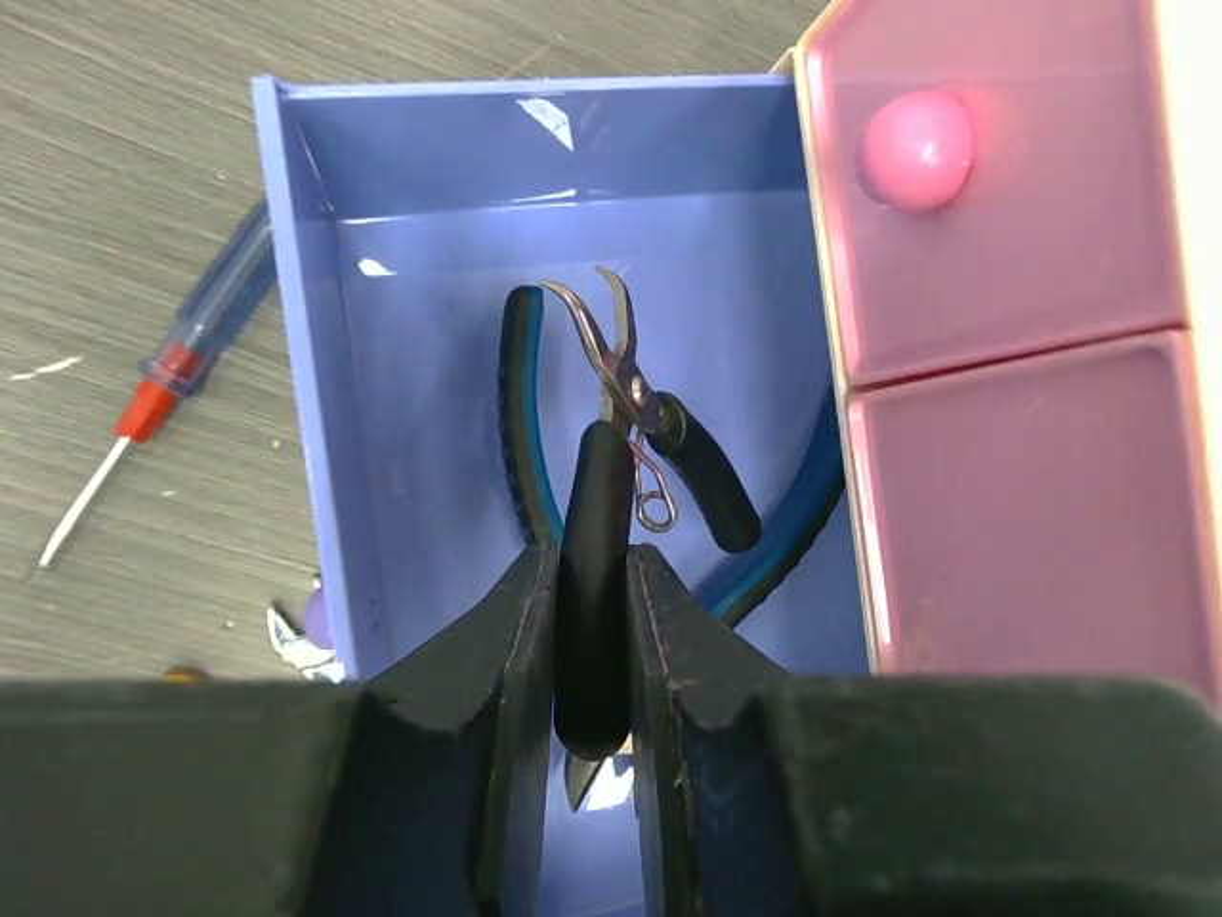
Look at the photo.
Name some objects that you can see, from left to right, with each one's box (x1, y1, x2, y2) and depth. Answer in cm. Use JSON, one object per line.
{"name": "red and blue screwdriver", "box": [32, 203, 275, 573], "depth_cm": 26.8}
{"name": "blue plastic bin", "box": [254, 75, 867, 917], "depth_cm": 21.7}
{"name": "small metal scissors", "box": [538, 266, 678, 533], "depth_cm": 15.1}
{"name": "pink plastic tray", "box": [792, 0, 1222, 697], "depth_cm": 11.6}
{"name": "pink ball", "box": [859, 90, 974, 212], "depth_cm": 12.1}

